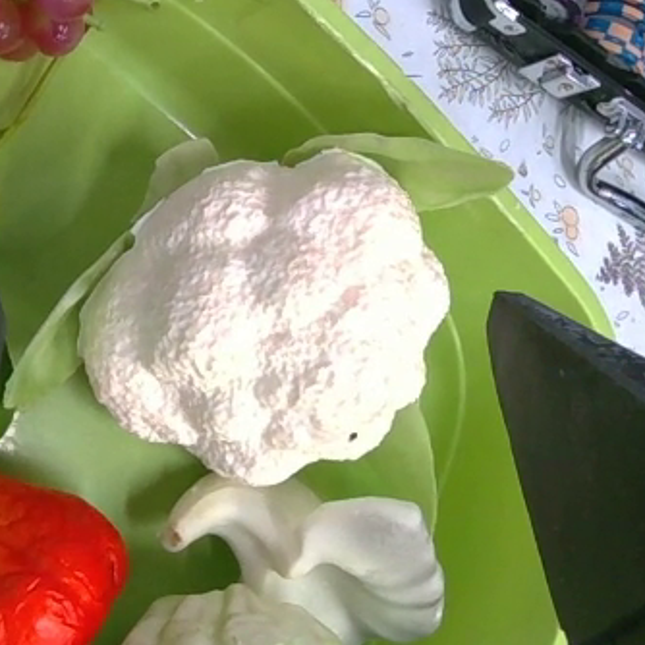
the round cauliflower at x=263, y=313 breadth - 10 cm.
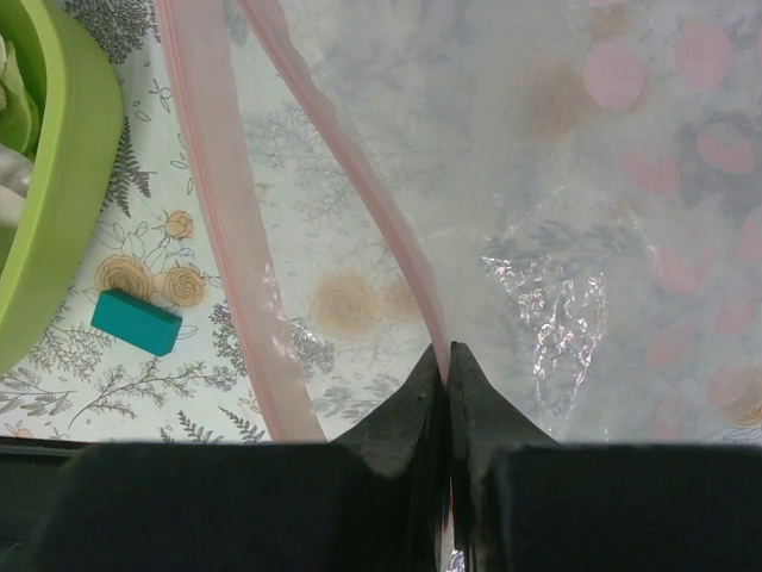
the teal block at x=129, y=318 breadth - 3 cm.
